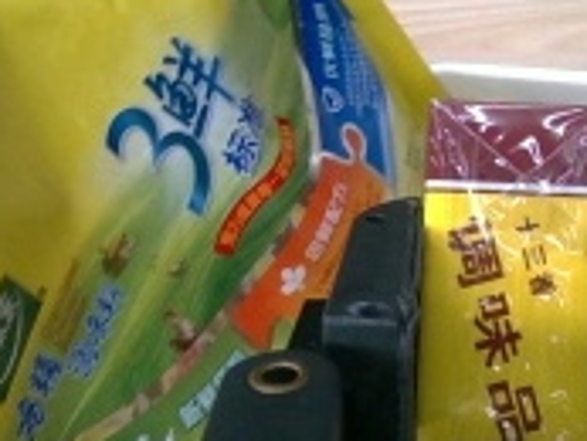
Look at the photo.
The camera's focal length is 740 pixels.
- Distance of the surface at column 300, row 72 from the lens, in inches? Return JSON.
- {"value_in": 6.8}
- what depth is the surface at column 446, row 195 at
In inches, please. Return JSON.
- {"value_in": 3.9}
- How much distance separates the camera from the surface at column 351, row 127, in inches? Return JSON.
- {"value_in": 7.2}
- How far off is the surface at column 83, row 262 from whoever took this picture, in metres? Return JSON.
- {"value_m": 0.132}
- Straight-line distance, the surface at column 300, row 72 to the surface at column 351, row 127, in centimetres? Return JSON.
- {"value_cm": 2.0}
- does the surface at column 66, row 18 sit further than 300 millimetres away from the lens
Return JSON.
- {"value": false}
